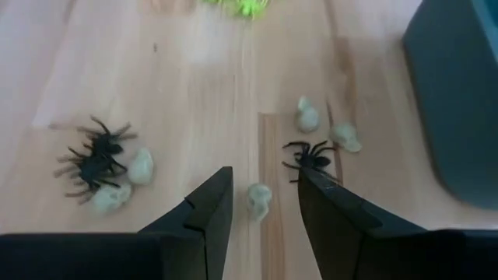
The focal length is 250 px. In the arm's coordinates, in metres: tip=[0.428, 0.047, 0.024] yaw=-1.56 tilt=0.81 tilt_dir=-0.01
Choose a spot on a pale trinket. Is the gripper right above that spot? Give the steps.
Pale trinket: at (258, 201)
Where the gripper would land: (266, 194)
Offset right in the picture ≈ -0.004 m
Offset up in the picture ≈ -0.004 m
Picture right, in the arm's axes = (cos(yaw), sin(yaw)) = (cos(-1.56), sin(-1.56)) = (0.011, -1.000)
Picture up, in the arm's axes = (-sin(yaw), cos(yaw)) = (1.000, 0.011)
Move = offset right × picture right + offset up × picture up = -0.004 × (0.011, -1.000) + (-0.004) × (1.000, 0.011) = (-0.004, 0.004) m
Target = tip + move = (0.428, 0.047) + (-0.004, 0.004) = (0.424, 0.051) m
Distance to move = √((-0.004)² + 0.004²) = 0.006 m
Lined up (within 0.02 m)? 0.006 < 0.02, so yes
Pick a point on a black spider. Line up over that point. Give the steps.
Black spider: at (311, 158)
Where the gripper would land: (266, 194)
Offset right in the picture ≈ 0.026 m
Offset up in the picture ≈ 0.020 m
Picture right, in the arm's axes = (cos(yaw), sin(yaw)) = (cos(-1.56), sin(-1.56)) = (0.011, -1.000)
Picture up, in the arm's axes = (-sin(yaw), cos(yaw)) = (1.000, 0.011)
Move = offset right × picture right + offset up × picture up = 0.026 × (0.011, -1.000) + 0.020 × (1.000, 0.011) = (0.020, -0.026) m
Target = tip + move = (0.428, 0.047) + (0.020, -0.026) = (0.448, 0.021) m
Distance to move = √(0.020² + (-0.026)²) = 0.033 m
Already lined up (within 0.02 m)? 0.033 ≥ 0.02, so no
